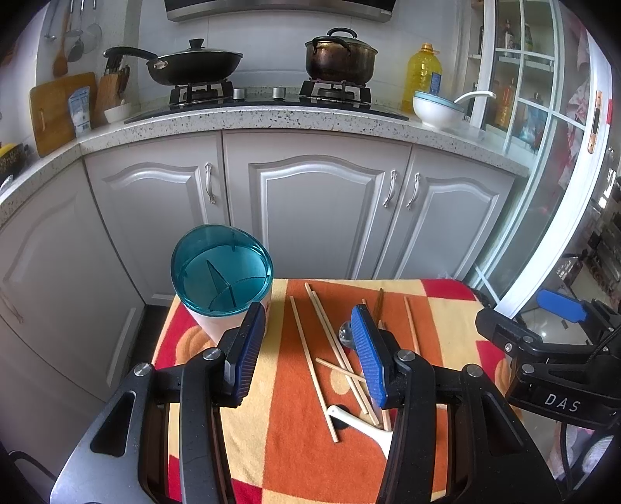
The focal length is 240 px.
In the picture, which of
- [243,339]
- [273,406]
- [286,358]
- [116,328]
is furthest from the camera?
[116,328]

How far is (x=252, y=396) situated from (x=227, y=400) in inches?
9.59

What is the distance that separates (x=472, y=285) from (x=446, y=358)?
0.737 metres

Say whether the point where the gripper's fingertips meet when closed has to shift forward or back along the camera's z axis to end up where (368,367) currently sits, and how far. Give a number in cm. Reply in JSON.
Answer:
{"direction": "back", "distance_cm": 4.6}

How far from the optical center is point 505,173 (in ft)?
1.747

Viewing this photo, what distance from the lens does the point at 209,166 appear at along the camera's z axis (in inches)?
19.44

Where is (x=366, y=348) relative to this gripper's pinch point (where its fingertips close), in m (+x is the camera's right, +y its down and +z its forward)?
(0.025, 0.004, -0.039)

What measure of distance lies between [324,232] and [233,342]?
58.2 cm

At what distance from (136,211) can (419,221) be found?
829 millimetres

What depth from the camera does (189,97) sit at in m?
0.541

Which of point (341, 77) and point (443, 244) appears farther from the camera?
point (443, 244)

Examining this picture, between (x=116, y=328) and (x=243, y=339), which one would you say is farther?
(x=116, y=328)

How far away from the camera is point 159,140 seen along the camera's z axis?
433mm

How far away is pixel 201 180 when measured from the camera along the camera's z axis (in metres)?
0.518

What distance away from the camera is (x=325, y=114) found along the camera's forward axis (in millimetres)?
426

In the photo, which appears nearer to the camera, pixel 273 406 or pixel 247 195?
pixel 273 406

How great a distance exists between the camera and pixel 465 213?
63.6cm

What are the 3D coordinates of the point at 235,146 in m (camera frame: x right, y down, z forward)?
(-0.159, -0.238, 0.477)

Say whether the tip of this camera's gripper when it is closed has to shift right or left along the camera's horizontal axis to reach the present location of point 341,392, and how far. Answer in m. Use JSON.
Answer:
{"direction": "right", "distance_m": 0.045}

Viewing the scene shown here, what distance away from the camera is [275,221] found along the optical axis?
24.47 inches

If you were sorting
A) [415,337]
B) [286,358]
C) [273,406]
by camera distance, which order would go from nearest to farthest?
[273,406] < [286,358] < [415,337]

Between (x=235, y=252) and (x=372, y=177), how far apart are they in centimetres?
40.0

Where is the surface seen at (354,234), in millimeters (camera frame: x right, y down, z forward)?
(135, -54, 669)

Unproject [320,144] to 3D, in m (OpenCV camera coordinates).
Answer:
(0.030, -0.242, 0.491)

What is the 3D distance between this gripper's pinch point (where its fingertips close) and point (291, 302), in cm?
25.6

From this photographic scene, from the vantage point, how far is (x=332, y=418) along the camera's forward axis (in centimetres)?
24.6

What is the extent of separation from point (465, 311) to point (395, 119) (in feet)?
1.483
